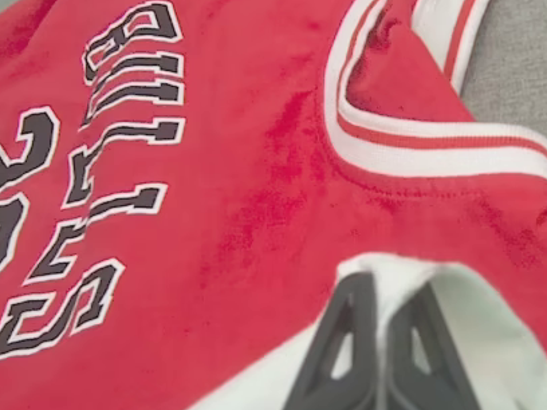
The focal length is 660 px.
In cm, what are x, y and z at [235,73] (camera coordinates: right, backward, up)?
(-1.4, -25.2, 4.9)

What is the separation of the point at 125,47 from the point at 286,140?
97 mm

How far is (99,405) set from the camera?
20.2 centimetres

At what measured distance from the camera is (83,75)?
1.020ft

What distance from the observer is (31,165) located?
0.962ft

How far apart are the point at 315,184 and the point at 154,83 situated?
0.092 metres

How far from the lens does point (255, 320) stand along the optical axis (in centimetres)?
19.3

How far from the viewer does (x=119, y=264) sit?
0.724 ft

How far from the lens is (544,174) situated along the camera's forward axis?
0.493 feet

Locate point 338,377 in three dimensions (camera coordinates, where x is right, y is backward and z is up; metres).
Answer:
(0.008, -0.083, -0.022)

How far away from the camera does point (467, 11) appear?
0.729 feet

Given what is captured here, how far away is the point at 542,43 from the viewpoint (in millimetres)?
207

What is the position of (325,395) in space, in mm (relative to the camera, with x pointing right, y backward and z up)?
(6, -78, -23)

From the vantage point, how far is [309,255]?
195 millimetres
